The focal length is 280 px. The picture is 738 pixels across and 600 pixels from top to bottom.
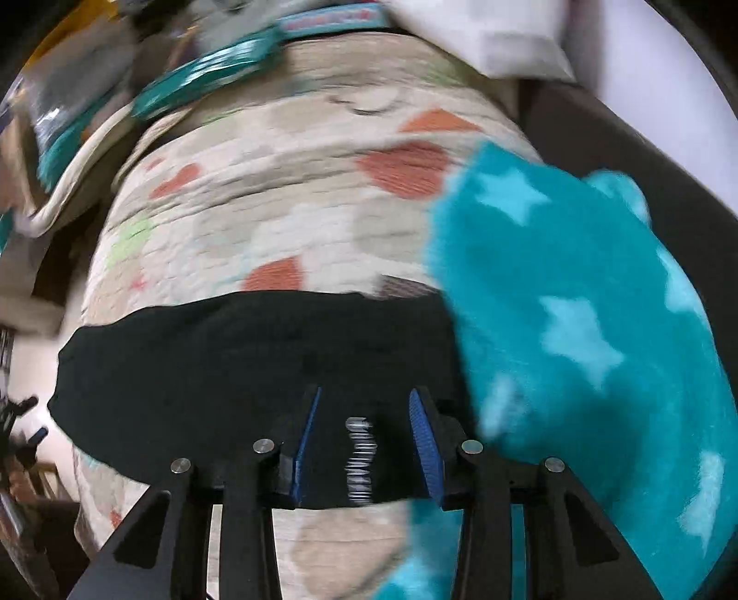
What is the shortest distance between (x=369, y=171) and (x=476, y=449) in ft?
0.931

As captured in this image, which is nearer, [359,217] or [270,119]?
[359,217]

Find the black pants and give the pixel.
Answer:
[240, 364]

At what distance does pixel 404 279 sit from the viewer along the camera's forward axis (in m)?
0.242

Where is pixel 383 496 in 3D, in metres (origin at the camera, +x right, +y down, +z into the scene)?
(0.012, 0.118, 0.162)

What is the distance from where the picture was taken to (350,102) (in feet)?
1.094

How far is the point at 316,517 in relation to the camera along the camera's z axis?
0.184m

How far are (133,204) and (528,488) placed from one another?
53.9 cm

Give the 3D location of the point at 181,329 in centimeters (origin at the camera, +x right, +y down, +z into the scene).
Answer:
(-16.9, 1.0, 22.1)

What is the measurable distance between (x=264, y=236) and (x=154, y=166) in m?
0.332

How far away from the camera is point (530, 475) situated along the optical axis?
6.3 cm

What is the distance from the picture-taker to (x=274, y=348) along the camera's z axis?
0.212 meters

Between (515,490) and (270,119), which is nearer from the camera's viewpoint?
(515,490)

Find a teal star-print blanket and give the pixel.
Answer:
(576, 323)

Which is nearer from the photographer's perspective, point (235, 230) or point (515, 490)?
point (515, 490)

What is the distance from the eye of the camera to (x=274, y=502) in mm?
62

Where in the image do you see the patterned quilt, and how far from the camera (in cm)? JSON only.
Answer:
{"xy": [294, 194], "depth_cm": 28.4}

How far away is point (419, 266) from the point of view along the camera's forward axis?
0.243m

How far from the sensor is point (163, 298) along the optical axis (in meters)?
0.261

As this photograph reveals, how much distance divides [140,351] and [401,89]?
0.501 m
